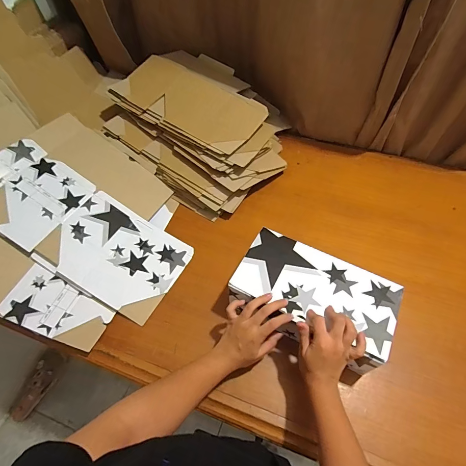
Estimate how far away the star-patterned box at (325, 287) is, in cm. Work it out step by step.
Endpoints: (241, 261), (393, 337)
Actual size ≈ 32.1 cm
Size in the image = √((393 - 241)² + (337 - 261)²) = 170 px
Focal length ≈ 300 px
Distance = focal length · actual size / size in the image = 300 · 32.1 / 170 = 56.6 cm
